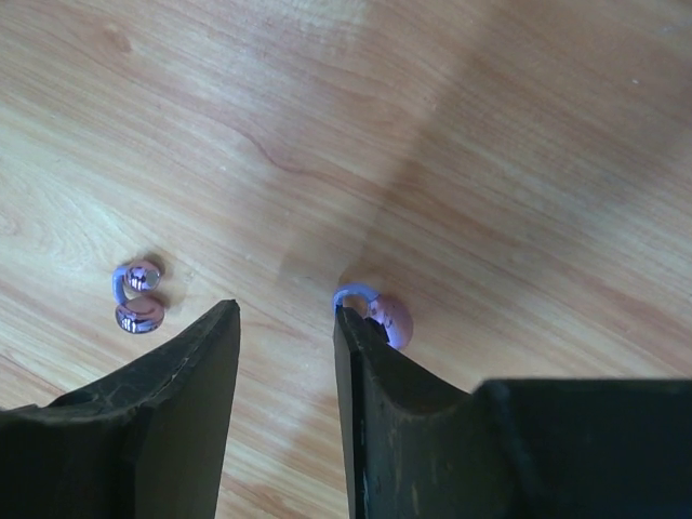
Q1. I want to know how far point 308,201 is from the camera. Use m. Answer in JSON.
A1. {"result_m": 0.146}

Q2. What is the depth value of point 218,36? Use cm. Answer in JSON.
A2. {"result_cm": 12.5}

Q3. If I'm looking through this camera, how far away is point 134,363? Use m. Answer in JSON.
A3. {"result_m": 0.091}

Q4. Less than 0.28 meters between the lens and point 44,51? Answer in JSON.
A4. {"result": true}

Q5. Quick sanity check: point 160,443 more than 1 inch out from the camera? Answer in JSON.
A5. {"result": true}

